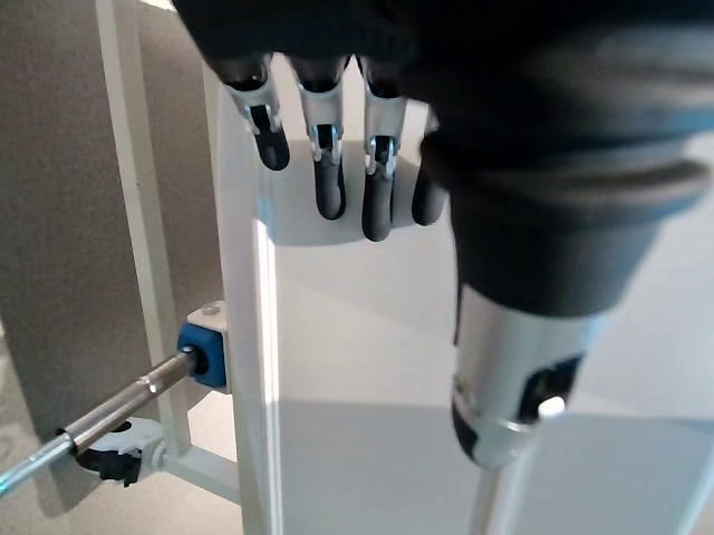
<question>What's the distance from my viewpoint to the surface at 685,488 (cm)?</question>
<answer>13.6 cm</answer>
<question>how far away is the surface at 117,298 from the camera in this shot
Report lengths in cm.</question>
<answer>51.1 cm</answer>
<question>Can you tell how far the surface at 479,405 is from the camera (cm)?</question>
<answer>7.8 cm</answer>
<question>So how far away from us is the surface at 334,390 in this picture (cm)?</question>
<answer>19.8 cm</answer>
